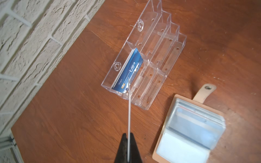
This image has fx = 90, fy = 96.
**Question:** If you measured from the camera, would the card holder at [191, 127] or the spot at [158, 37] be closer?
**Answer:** the card holder at [191, 127]

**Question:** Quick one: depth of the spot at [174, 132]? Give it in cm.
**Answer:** ~22.4 cm

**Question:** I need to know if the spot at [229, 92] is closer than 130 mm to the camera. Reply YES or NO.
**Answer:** NO

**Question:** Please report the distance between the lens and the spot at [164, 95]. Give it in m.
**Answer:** ~0.249 m

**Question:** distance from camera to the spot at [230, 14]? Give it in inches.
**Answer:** ~9.3 in

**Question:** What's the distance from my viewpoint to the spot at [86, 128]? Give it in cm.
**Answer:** ~30.2 cm

